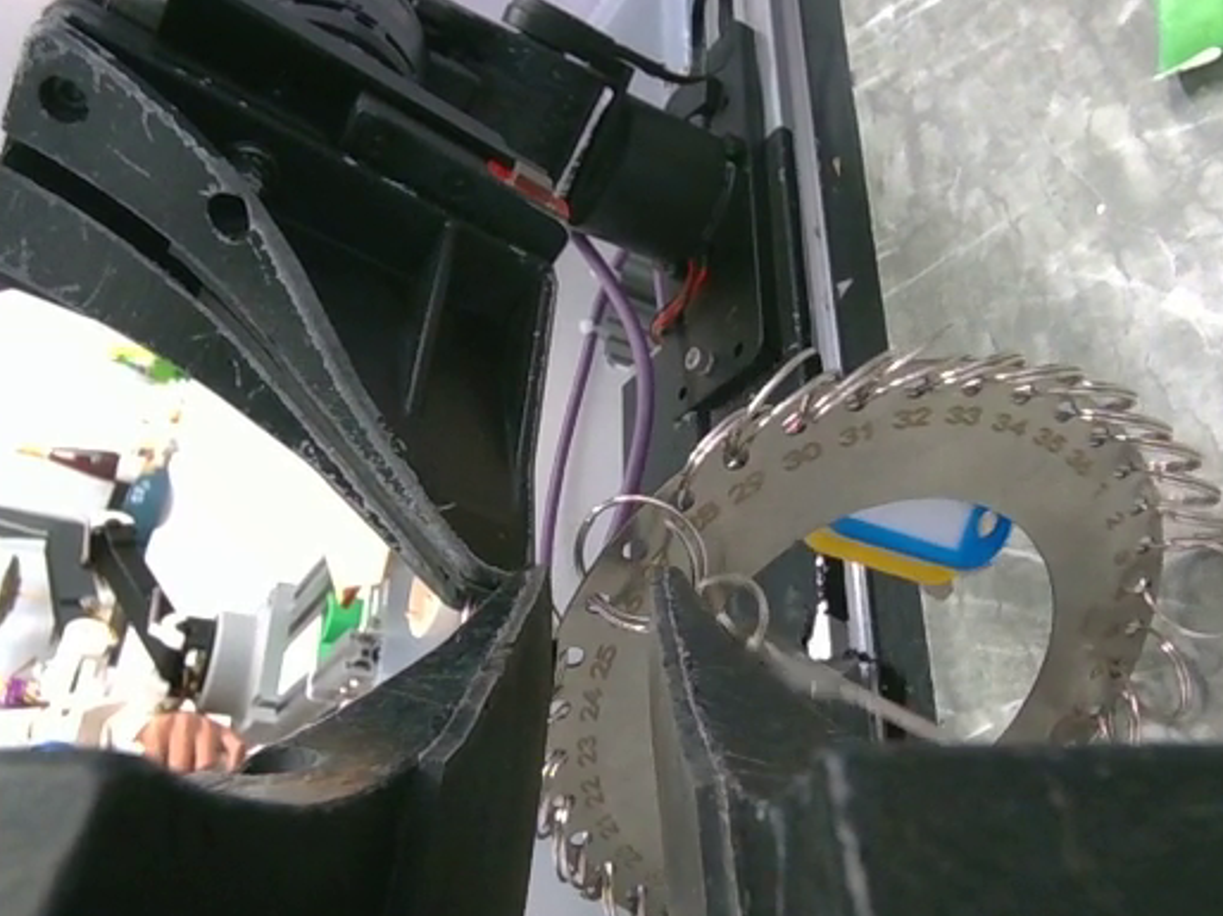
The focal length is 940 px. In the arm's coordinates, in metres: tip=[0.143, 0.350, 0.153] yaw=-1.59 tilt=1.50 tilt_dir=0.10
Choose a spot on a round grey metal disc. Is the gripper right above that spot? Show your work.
Round grey metal disc: at (1026, 460)
Spot straight below the gripper: (1129, 720)
Gap right in the picture: about 0.031 m, ignoring height (the point only appears left of the landing spot because of the viewpoint)
Gap up in the picture: about 0.032 m
Picture right, in the arm's axes = (cos(yaw), sin(yaw)) = (cos(-1.59), sin(-1.59)) = (-0.019, -1.000)
Picture up, in the arm's axes = (-sin(yaw), cos(yaw)) = (1.000, -0.019)
Move = gap right * picture right + gap up * picture up = 0.031 * (-0.019, -1.000) + 0.032 * (1.000, -0.019) = (0.031, -0.032) m
Goal = tip + move = (0.143, 0.350) + (0.031, -0.032) = (0.174, 0.318) m
Length of the move = sqrt(0.031^2 + (-0.032)^2) = 0.045 m
Lined up (within 0.02 m)? 0.045 >= 0.02, so no
